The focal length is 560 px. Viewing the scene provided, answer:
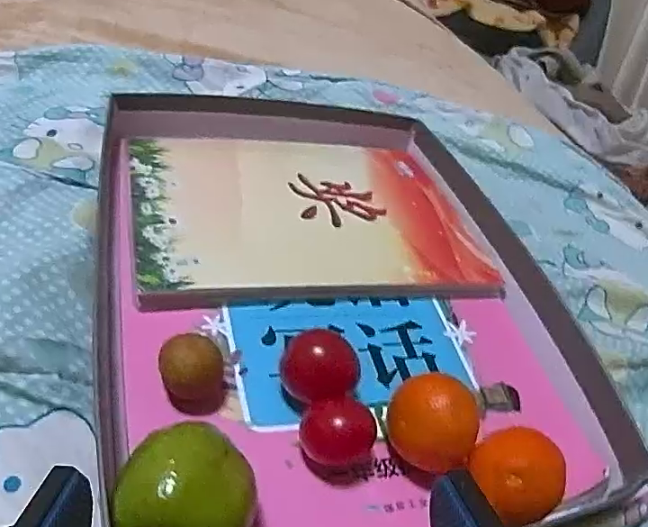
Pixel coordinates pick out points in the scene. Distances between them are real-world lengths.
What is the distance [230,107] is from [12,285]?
203 mm

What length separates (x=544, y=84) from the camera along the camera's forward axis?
54.65 inches

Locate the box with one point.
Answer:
(592, 344)

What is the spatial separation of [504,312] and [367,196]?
4.22 inches

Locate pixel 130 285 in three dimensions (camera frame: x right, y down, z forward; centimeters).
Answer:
(-8.9, 0.9, 24.7)

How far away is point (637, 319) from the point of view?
0.331 meters

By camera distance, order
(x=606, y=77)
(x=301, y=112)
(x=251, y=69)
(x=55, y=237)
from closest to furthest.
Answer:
(x=55, y=237) → (x=301, y=112) → (x=251, y=69) → (x=606, y=77)

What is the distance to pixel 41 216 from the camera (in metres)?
0.261

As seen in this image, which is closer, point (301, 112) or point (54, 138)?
point (54, 138)

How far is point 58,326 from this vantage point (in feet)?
0.687

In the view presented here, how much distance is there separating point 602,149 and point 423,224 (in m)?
1.134

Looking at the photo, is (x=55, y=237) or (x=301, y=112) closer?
(x=55, y=237)

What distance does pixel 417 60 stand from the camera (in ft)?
2.206

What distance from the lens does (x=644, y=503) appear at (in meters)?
0.212

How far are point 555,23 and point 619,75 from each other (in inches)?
10.49

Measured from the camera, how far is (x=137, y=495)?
0.446ft

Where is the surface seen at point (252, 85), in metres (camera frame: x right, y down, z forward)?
(-0.056, -0.147, 0.438)

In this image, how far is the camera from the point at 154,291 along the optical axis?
23.7cm
